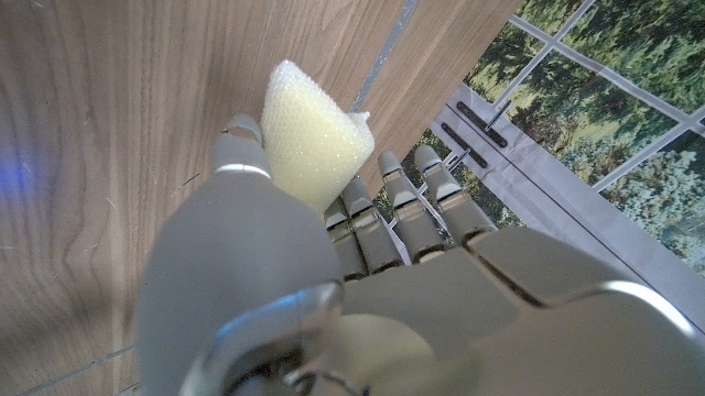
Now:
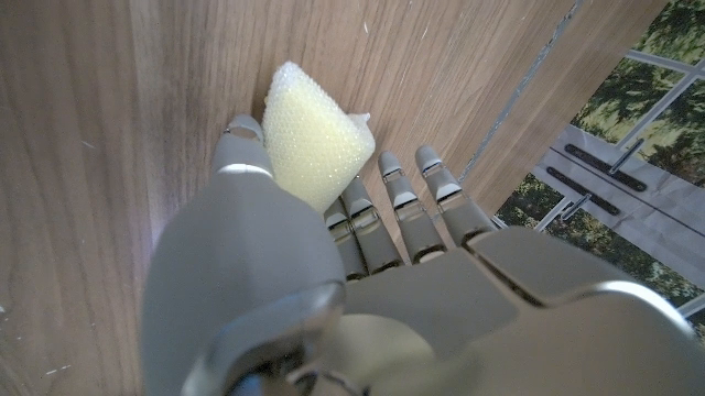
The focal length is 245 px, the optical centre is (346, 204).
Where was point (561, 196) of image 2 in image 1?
[449, 150]
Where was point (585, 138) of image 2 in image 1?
[472, 96]
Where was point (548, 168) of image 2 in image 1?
[442, 124]
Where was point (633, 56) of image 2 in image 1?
[514, 21]
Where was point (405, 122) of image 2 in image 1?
[256, 20]
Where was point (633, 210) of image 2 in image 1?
[496, 164]
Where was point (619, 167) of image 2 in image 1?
[492, 125]
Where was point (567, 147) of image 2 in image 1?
[458, 105]
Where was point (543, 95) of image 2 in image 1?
[430, 38]
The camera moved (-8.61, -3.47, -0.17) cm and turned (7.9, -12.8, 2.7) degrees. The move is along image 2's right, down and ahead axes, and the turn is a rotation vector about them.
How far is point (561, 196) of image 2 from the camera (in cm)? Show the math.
In image 1: (449, 150)
Lens distortion: small
Corrected for the turn = (449, 150) rotated by (-7.9, 12.8, -2.7) degrees = (516, 173)
Disparity in x = 516 − 561 = -45 px
Pixels from centre = 516 − 346 = 170 px
Depth = (focal length × move right − pixels from centre × move ahead) ÷ disparity = (245 × (-8.61) − 170 × (-0.17)) ÷ (-45) = (-2109.45 − (-28.9)) ÷ (-45) = -2080.55 ÷ (-45) = 46.2 cm
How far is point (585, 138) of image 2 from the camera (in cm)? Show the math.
In image 1: (472, 96)
Lens distortion: small, but non-square pixels can throw off triangulation
Depth ≈ 43.6 cm
